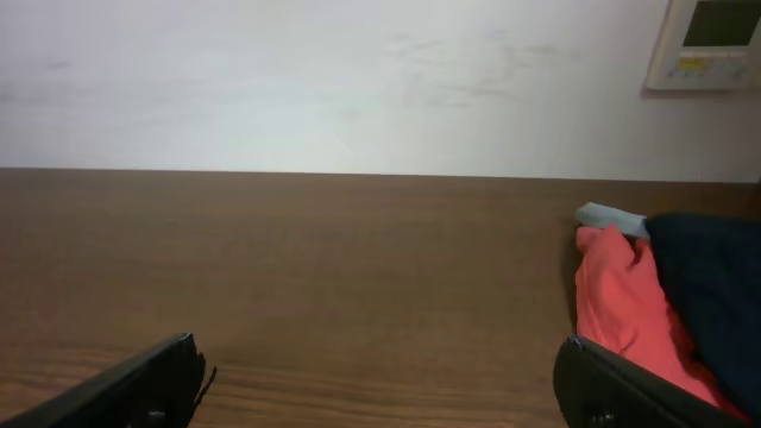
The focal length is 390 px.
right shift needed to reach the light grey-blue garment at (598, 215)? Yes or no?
yes
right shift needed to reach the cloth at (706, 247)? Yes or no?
yes
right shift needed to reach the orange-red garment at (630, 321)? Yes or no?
yes
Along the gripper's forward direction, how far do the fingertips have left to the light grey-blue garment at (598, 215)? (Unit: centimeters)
Roughly 32.2 centimeters.
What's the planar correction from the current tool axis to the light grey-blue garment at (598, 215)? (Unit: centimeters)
The gripper should go 24.7 centimeters right and 11.1 centimeters down.
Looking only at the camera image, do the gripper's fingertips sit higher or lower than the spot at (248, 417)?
In the camera image, the gripper's fingertips appear higher than the spot at (248, 417).
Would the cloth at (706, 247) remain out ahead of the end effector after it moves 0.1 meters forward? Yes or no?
yes
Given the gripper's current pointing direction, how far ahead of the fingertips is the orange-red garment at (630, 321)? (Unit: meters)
Around 0.170 meters forward.
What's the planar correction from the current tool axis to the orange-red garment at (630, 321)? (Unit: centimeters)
The sideways and vertical offset from the gripper's axis to the orange-red garment at (630, 321) is 20.0 centimeters right and 13.3 centimeters down.
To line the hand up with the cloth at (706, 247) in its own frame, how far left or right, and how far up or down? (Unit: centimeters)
To center the cloth at (706, 247) on the tool axis, the gripper moves 29.0 centimeters right and 9.7 centimeters down.
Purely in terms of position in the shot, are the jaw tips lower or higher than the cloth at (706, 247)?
The jaw tips are lower in the shot.
